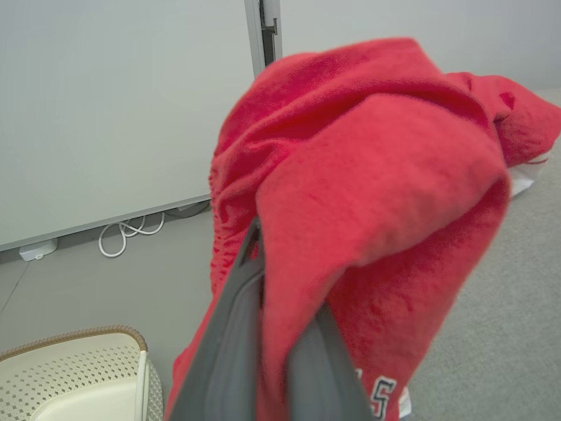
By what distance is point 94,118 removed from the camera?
0.642 meters

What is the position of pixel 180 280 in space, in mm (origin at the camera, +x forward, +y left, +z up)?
(717, 257, -180)

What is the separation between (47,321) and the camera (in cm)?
64.9

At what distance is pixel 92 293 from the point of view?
702 millimetres

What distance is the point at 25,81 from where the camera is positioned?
558mm

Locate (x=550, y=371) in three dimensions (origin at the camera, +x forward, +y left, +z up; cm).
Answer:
(18.5, -18.2, -10.8)

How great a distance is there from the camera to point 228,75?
674 mm

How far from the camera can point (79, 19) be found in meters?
0.528

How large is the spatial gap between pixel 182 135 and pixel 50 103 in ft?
0.940

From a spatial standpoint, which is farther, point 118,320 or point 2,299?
point 2,299

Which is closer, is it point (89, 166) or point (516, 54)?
point (89, 166)

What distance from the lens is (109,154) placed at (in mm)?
700

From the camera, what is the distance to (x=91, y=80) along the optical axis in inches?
23.48

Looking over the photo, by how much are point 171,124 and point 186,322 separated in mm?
476

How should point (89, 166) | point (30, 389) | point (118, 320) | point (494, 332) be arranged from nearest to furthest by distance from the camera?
point (494, 332) → point (30, 389) → point (118, 320) → point (89, 166)

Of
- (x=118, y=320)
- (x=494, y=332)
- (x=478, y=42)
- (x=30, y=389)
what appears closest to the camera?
(x=494, y=332)

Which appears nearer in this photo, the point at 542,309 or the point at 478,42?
the point at 542,309

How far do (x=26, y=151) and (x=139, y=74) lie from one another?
33.2 cm

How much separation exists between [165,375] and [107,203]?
1.610ft

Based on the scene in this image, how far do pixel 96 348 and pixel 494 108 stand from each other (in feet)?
2.073

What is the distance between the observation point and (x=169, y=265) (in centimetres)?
76.0

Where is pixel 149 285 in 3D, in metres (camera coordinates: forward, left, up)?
(0.713, 0.335, -0.190)

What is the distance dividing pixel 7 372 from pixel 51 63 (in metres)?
0.585
